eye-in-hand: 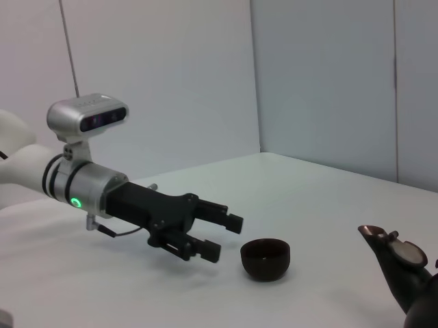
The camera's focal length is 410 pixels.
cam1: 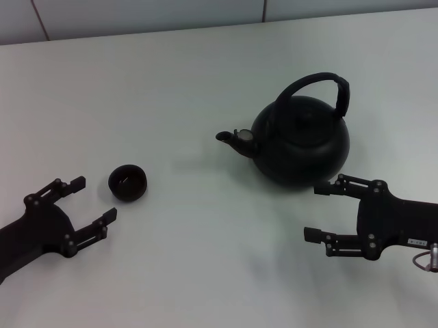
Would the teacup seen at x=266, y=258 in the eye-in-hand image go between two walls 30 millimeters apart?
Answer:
No.
